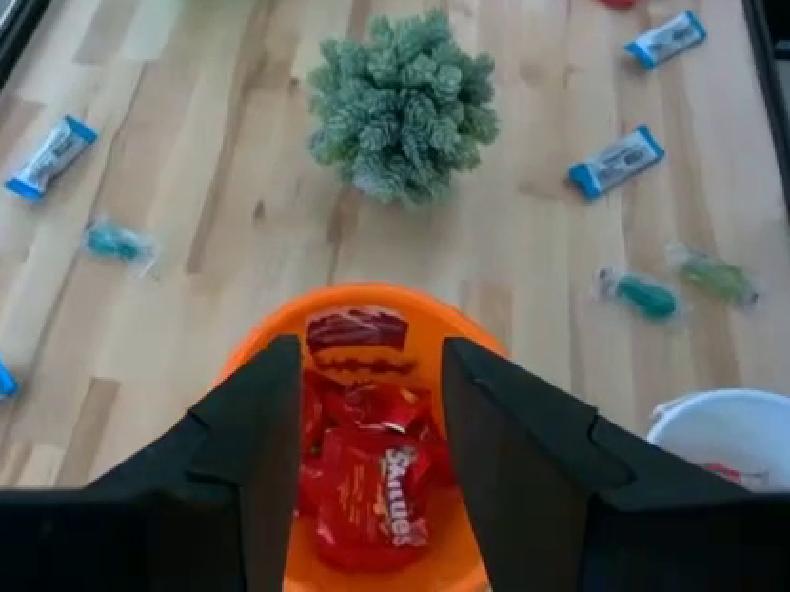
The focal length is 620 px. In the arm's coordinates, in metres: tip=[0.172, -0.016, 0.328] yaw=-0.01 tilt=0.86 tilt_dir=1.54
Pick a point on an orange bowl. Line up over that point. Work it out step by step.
Orange bowl: pixel (391, 297)
Going straight down, the gripper lands at: (321, 529)
Offset right in the image ≈ 0.035 m
Offset up in the image ≈ 0.111 m
Image right, in the arm's axes = (cos(yaw), sin(yaw)) = (cos(-0.01), sin(-0.01)) = (1.000, -0.010)
Image up, in the arm's axes = (-sin(yaw), cos(yaw)) = (0.010, 1.000)
Move = offset right × image right + offset up × image up = 0.035 × (1.000, -0.010) + 0.111 × (0.010, 1.000) = (0.036, 0.111) m
Goal = tip + move = (0.172, -0.016) + (0.036, 0.111) = (0.208, 0.095) m
Distance to move = √(0.036² + 0.111²) = 0.117 m
Lined up to begin with (within 0.02 m)? 0.117 ≥ 0.02, so no
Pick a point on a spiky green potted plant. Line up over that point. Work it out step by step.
Spiky green potted plant: pixel (402, 90)
Going straight down, the gripper lands at: (321, 529)
Offset right in the image ≈ 0.053 m
Offset up in the image ≈ 0.274 m
Image right, in the arm's axes = (cos(yaw), sin(yaw)) = (cos(-0.01), sin(-0.01)) = (1.000, -0.010)
Image up, in the arm's axes = (-sin(yaw), cos(yaw)) = (0.010, 1.000)
Move = offset right × image right + offset up × image up = 0.053 × (1.000, -0.010) + 0.274 × (0.010, 1.000) = (0.056, 0.273) m
Goal = tip + move = (0.172, -0.016) + (0.056, 0.273) = (0.228, 0.257) m
Distance to move = √(0.056² + 0.273²) = 0.279 m
Lined up to begin with (within 0.02 m)? 0.279 ≥ 0.02, so no
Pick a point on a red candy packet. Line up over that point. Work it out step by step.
Red candy packet: pixel (374, 533)
Going straight down, the gripper lands at: (321, 529)
Offset right in the image ≈ 0.029 m
Offset up in the image ≈ -0.003 m
Image right, in the arm's axes = (cos(yaw), sin(yaw)) = (cos(-0.01), sin(-0.01)) = (1.000, -0.010)
Image up, in the arm's axes = (-sin(yaw), cos(yaw)) = (0.010, 1.000)
Move = offset right × image right + offset up × image up = 0.029 × (1.000, -0.010) + (-0.003) × (0.010, 1.000) = (0.029, -0.003) m
Goal = tip + move = (0.172, -0.016) + (0.029, -0.003) = (0.201, -0.019) m
Distance to move = √(0.029² + (-0.003)²) = 0.029 m
Lined up to begin with (within 0.02 m)? 0.029 ≥ 0.02, so no
